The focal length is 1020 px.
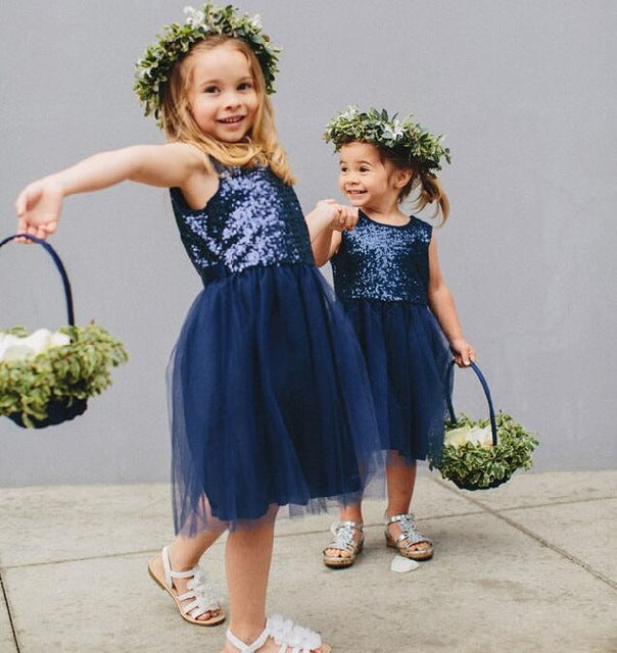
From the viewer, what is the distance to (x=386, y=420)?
11.5 feet

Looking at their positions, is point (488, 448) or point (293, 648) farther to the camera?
point (488, 448)

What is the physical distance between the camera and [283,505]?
274cm

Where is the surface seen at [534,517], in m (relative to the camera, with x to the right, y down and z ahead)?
(0.94, 0.79, 4.22)

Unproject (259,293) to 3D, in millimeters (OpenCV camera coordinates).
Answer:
(-131, -90, 2760)

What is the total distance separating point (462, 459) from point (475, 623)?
603mm

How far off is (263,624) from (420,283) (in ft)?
4.71

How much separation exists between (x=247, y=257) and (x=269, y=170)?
281 millimetres

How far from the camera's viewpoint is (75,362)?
222 cm

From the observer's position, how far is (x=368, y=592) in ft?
11.1

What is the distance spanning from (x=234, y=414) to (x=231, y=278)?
1.28 ft

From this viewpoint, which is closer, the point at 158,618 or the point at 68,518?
the point at 158,618

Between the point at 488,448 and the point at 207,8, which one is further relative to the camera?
the point at 488,448

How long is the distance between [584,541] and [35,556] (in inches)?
81.9

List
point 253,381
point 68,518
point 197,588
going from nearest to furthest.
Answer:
point 253,381, point 197,588, point 68,518

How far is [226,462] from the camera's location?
2.66 meters

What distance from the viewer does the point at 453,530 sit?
4.07 meters

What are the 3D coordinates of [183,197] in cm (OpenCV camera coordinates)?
(-35, -36, 282)

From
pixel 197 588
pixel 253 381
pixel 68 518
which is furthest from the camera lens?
pixel 68 518

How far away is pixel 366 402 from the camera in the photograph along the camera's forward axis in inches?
114

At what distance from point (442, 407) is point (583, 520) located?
94 centimetres

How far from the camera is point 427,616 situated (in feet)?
10.4

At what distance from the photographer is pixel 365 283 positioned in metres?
3.67
